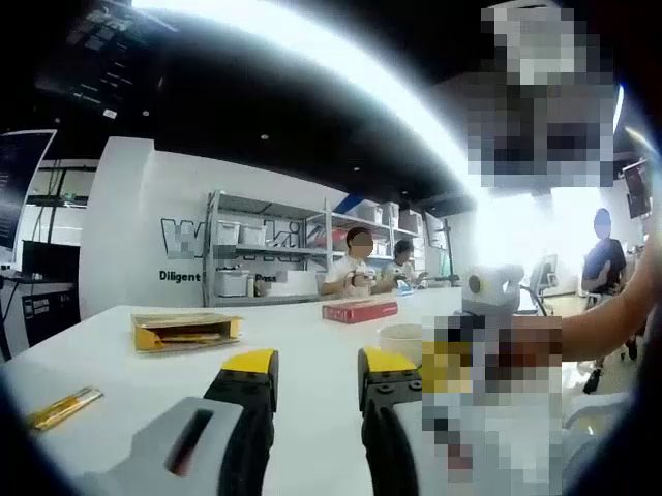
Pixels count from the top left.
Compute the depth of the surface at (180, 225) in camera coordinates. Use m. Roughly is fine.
2.22 meters.
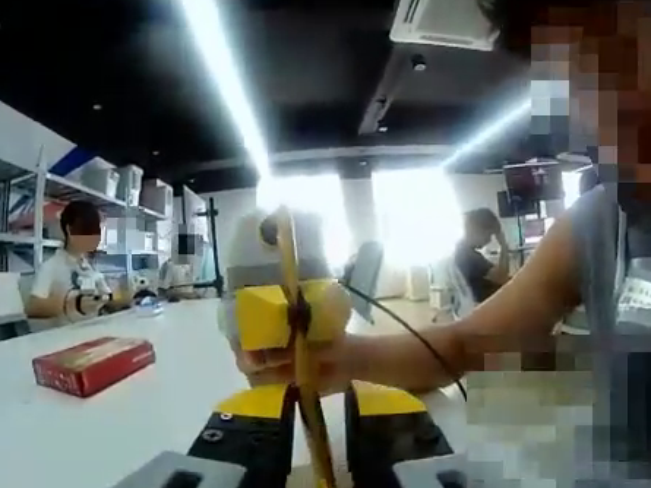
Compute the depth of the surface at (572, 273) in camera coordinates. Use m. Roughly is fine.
0.28 meters.
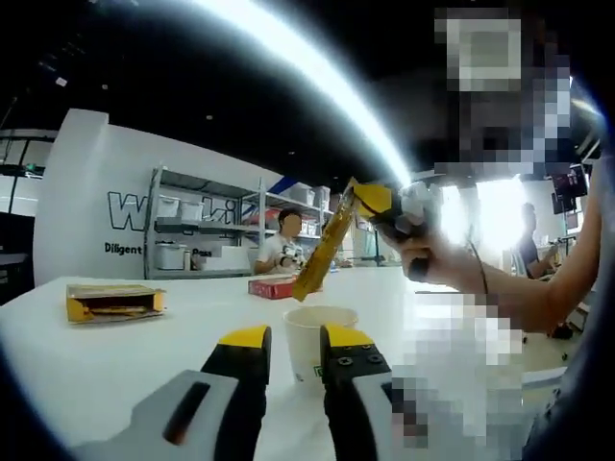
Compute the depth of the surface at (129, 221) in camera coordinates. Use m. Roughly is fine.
1.81 meters.
